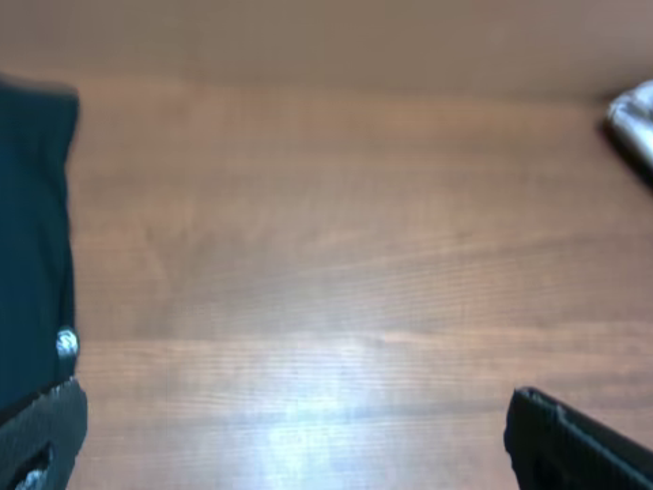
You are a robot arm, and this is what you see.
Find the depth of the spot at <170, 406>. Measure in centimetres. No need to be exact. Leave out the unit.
37

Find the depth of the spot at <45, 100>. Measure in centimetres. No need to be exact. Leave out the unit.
49

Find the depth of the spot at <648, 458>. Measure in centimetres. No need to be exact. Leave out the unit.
7

